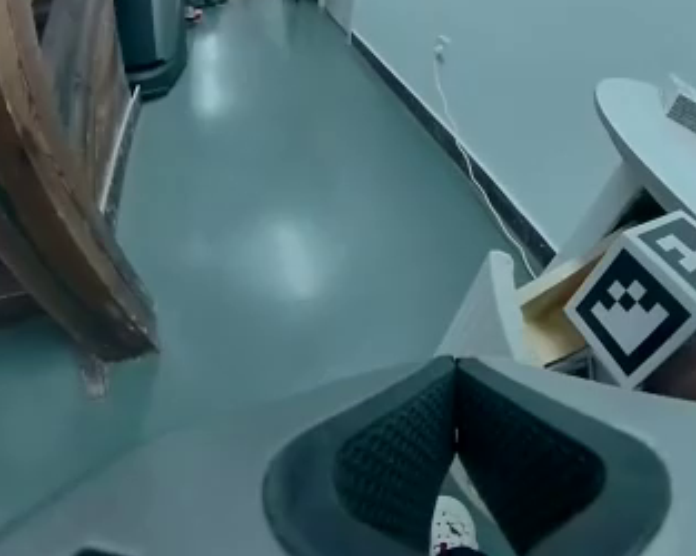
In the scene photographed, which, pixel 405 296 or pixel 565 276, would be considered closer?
pixel 565 276

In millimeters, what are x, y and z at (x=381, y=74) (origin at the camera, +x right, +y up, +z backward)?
(146, 1197, -1763)

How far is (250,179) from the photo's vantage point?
3.999 ft

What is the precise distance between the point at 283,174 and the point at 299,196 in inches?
5.38

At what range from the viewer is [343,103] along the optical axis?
1.569 metres

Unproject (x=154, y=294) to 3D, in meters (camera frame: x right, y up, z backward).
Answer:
(-0.537, -0.061, -0.943)

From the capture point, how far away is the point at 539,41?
0.720 metres

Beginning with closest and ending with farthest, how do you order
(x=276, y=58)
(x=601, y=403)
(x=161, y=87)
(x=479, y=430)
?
(x=601, y=403) < (x=479, y=430) < (x=161, y=87) < (x=276, y=58)

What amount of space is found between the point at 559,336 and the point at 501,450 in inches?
13.27

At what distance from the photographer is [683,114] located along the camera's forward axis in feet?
0.795

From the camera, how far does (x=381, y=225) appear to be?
44.18 inches

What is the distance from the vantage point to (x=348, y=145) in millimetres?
1365

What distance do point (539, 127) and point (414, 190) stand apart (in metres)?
0.524

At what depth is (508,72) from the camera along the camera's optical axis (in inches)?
34.85

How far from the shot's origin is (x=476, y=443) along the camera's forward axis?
9.8 cm

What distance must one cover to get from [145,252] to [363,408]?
44.13 inches

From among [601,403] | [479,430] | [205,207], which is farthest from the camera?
[205,207]

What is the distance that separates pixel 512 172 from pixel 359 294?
0.674 m

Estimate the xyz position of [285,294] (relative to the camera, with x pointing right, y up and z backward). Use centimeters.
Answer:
(-17.1, -4.7, -96.9)

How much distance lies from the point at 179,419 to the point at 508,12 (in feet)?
4.841

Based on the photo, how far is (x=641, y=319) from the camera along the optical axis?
0.432ft

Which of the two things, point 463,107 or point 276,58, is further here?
point 276,58
